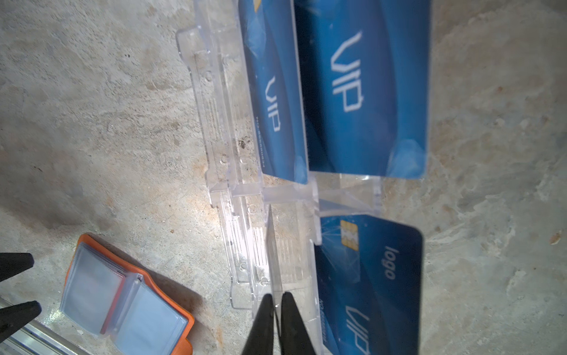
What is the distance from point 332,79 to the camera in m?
0.071

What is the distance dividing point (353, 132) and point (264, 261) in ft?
0.506

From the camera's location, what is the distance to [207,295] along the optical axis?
21.2cm

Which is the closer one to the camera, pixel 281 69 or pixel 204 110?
pixel 281 69

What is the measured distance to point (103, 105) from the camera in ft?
0.575

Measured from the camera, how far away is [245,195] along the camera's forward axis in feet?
0.592

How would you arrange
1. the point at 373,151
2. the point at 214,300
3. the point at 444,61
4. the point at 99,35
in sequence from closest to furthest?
the point at 373,151 → the point at 444,61 → the point at 99,35 → the point at 214,300

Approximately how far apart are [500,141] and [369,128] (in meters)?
0.162

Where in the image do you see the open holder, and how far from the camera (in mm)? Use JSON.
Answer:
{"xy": [92, 289], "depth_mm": 209}

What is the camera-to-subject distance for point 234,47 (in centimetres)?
15.3

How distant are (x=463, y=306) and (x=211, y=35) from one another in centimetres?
30.7

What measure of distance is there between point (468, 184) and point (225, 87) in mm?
207

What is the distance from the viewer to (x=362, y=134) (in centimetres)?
6.6

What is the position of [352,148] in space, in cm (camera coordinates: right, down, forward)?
(2.8, -1.4, 7.1)

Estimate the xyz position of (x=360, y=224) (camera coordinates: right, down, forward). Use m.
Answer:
(0.034, 0.012, 0.077)

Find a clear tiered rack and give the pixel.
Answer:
[233, 153]

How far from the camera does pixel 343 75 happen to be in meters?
0.068

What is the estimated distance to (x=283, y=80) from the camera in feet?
0.259

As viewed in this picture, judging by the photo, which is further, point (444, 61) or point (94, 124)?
point (94, 124)
